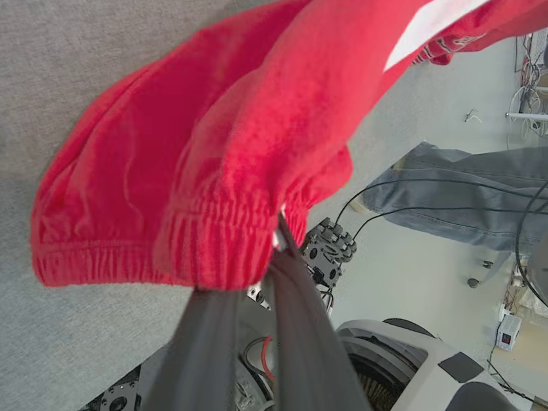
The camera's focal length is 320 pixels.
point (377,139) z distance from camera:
37.2 centimetres
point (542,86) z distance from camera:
221.9 centimetres
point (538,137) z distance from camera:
237.5 centimetres
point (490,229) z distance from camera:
69.0 centimetres
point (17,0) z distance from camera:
10.8 centimetres
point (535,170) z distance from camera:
71.0 centimetres
